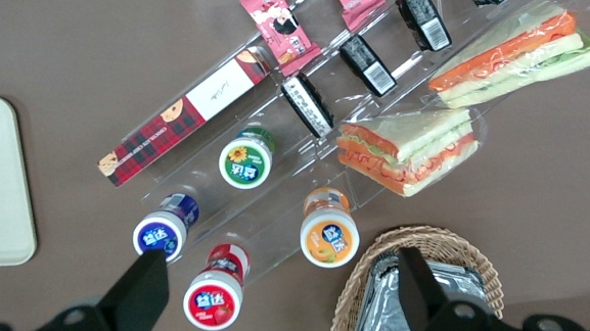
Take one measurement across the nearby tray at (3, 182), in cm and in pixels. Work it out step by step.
Physical size ≈ 26.1 cm
Edge pixels: (8, 102), (8, 266)
Size in the image = 266 - 102 = 164 px
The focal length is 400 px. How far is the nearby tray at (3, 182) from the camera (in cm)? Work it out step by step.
Depth = focal length × physical size / size in the image = 400 × 26.1 / 164 = 63.7 cm
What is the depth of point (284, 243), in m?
0.603
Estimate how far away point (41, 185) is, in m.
0.599
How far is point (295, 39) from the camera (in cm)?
50.1
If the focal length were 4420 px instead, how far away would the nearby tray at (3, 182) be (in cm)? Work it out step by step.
Depth = focal length × physical size / size in the image = 4420 × 26.1 / 164 = 703.4 cm
